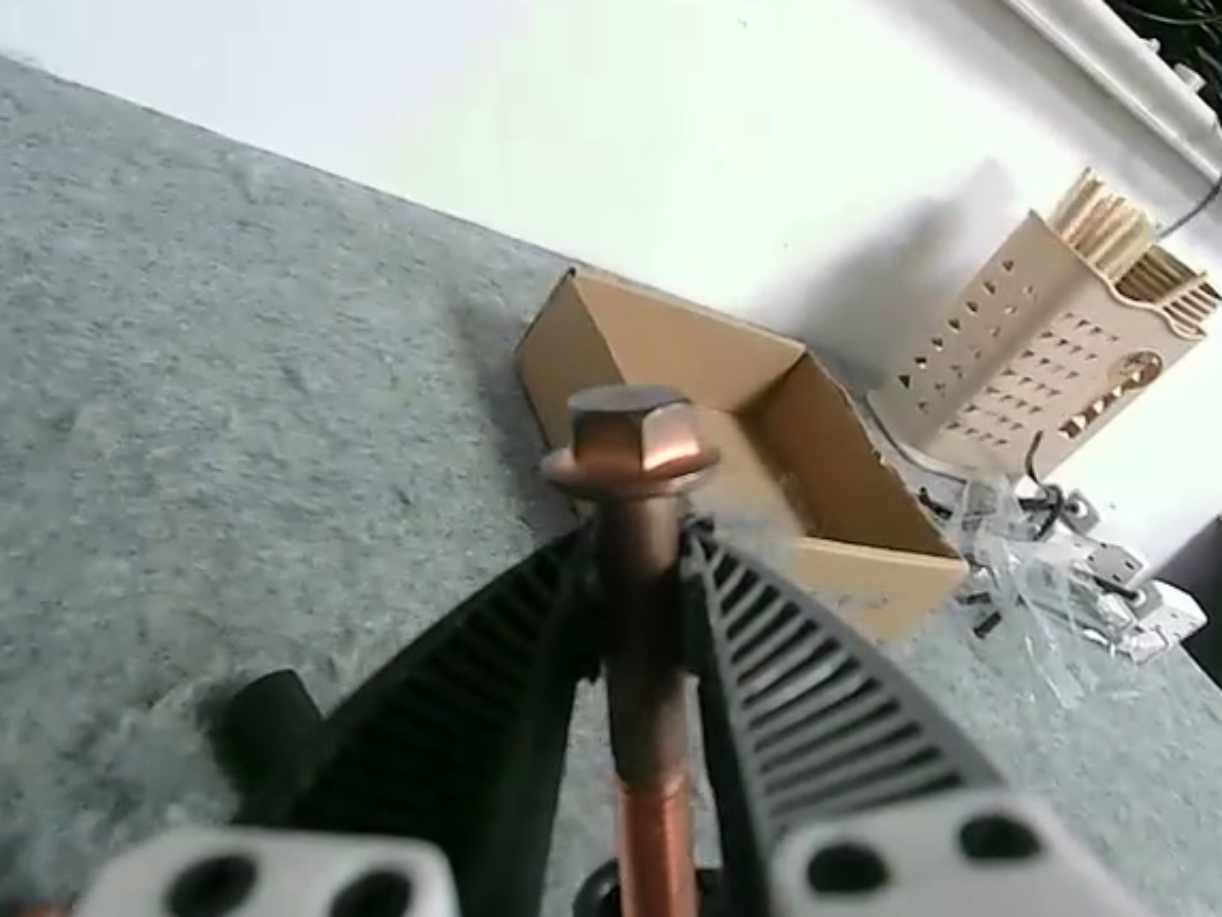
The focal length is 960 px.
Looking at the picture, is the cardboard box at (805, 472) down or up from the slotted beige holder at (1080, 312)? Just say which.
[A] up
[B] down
[B]
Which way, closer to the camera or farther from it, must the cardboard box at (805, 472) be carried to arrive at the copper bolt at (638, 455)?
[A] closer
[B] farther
[A]
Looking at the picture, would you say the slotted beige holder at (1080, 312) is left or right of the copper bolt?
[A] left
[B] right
[B]
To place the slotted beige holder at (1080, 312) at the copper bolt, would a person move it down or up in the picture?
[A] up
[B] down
[B]
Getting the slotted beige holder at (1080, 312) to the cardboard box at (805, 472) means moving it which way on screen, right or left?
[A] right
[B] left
[B]
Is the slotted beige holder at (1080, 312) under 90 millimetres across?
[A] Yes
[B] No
[B]
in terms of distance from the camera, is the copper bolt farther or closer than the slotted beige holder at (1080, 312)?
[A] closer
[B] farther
[A]
